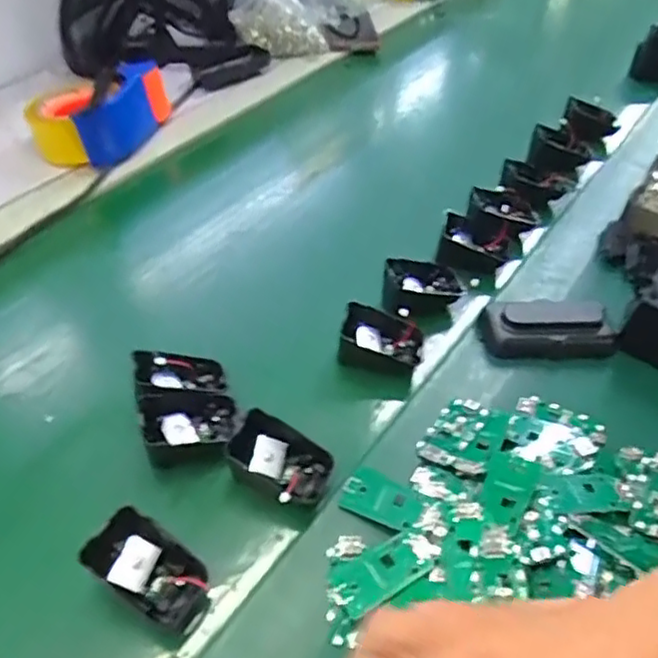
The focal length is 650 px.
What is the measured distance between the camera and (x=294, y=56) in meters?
0.945

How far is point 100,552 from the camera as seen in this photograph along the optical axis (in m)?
0.378

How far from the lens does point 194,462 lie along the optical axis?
44.5 centimetres

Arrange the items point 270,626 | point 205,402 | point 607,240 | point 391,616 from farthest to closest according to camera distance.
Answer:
point 607,240 > point 205,402 > point 270,626 > point 391,616

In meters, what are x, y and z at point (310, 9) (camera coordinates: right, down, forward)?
(-0.026, -0.448, 0.913)

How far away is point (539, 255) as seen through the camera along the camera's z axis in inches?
24.65

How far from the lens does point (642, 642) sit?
24.2cm

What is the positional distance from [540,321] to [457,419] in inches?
4.45

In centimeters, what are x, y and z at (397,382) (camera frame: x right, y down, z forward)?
(5.4, 4.3, 51.8)

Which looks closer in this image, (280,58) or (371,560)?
(371,560)

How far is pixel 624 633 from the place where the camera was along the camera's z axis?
24.7 cm

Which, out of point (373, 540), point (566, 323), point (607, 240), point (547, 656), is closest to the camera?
point (547, 656)

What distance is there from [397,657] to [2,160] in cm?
68.1

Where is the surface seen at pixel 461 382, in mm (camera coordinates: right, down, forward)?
(103, 42, 509)

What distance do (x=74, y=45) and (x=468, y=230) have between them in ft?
1.870

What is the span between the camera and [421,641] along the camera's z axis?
271mm

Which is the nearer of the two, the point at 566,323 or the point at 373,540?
the point at 373,540

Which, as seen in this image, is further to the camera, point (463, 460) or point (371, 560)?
point (463, 460)

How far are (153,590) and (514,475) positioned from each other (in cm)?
23.8

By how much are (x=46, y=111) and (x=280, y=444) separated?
0.503m

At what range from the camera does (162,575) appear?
389 mm

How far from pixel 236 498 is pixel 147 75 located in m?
0.505

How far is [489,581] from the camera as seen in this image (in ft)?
1.253
